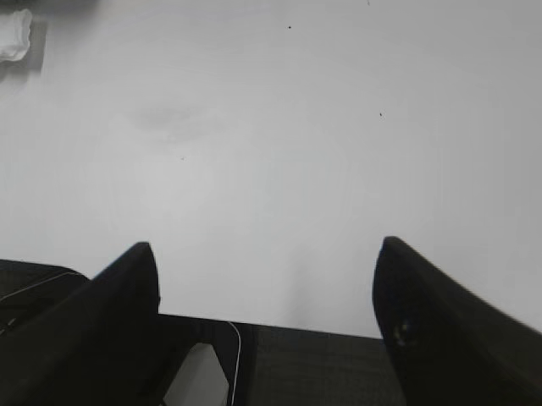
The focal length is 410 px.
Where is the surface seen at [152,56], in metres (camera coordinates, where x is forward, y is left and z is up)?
(0.312, 0.089, 0.098)

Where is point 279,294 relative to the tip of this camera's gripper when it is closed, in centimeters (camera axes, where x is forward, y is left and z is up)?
(17.1, -0.6, -5.0)

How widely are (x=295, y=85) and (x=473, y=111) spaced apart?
131mm

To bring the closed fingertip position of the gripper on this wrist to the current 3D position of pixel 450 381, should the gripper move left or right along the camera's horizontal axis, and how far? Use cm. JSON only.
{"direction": "right", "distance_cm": 3.4}

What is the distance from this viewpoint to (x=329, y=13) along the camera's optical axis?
313mm

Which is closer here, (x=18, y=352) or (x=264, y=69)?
(x=18, y=352)

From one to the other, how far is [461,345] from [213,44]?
11.20 inches

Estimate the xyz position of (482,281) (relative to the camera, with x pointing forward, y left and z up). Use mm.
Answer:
(291, -146, -65)

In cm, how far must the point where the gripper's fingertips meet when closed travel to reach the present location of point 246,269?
17.7

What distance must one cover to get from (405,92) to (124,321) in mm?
268

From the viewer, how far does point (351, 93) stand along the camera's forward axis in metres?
0.31

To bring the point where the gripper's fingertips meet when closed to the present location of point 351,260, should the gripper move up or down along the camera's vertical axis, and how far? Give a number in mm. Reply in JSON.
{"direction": "down", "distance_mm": 26}

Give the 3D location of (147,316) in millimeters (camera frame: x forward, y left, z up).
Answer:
(111, 33, -34)

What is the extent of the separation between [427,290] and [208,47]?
0.27 metres

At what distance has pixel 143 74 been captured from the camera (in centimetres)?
31.1

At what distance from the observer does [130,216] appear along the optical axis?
300 mm

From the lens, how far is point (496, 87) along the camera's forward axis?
0.31m

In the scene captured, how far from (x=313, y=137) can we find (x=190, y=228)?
0.366 ft

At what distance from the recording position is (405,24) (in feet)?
1.02

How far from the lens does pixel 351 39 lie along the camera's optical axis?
0.31m

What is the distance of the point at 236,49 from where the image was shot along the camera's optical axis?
0.31 m

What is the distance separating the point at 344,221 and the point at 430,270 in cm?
20.0

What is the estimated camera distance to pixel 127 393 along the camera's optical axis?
98mm

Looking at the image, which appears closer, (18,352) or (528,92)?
(18,352)

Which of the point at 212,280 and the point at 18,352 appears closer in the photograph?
the point at 18,352
